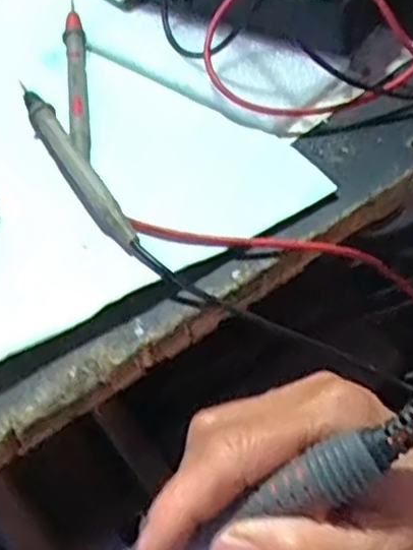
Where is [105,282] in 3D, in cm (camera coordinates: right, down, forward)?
(-4.1, 0.3, 29.1)

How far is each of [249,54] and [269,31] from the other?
1.5 centimetres

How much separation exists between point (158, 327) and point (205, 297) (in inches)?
0.89

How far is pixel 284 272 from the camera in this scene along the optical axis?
0.310 meters

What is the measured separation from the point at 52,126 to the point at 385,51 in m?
0.170

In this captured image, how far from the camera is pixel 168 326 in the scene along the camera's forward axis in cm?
28.7

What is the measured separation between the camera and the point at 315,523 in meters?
0.229

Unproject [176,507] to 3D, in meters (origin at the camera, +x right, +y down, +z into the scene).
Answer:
(-0.009, 0.074, 0.234)

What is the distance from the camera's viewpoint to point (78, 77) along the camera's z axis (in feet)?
1.231

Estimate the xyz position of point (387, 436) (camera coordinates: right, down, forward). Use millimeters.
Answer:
(57, 51, 230)

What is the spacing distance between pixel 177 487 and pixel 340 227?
0.136m

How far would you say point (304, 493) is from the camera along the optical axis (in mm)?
231

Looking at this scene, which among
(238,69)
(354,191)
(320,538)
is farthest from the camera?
(238,69)

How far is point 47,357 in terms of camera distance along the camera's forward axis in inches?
11.18

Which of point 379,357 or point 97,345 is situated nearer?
point 97,345

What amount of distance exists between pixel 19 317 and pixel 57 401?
0.038 metres

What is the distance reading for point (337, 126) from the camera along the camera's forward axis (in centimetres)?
34.7

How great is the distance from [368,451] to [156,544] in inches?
2.88

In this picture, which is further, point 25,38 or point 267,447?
point 25,38

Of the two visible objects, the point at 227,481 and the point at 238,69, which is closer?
the point at 227,481

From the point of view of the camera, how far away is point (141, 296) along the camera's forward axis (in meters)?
0.290

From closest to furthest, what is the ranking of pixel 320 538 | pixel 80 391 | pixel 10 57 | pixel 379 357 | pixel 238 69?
pixel 320 538 < pixel 80 391 < pixel 238 69 < pixel 10 57 < pixel 379 357

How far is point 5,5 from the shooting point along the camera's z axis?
435mm
